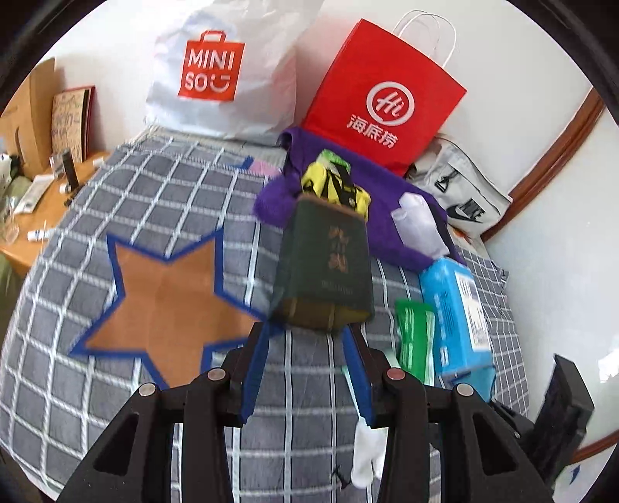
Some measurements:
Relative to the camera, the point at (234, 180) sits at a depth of 11.3 inches.
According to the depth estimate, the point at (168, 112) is 10.4 inches from the camera.
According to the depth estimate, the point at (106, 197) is 7.6 inches from the camera.
